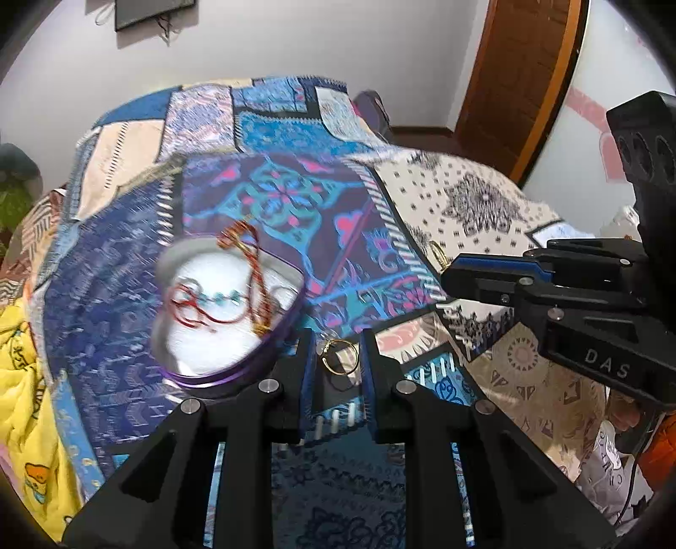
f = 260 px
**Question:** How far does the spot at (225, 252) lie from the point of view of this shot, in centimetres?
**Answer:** 16.9cm

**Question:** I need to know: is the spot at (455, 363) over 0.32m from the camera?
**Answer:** No

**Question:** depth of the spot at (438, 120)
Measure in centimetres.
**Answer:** 182.4cm

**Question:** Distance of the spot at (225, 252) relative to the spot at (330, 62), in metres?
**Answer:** 1.536m

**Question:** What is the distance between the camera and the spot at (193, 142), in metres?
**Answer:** 0.417m

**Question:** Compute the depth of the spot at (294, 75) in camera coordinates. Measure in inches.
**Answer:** 44.3in

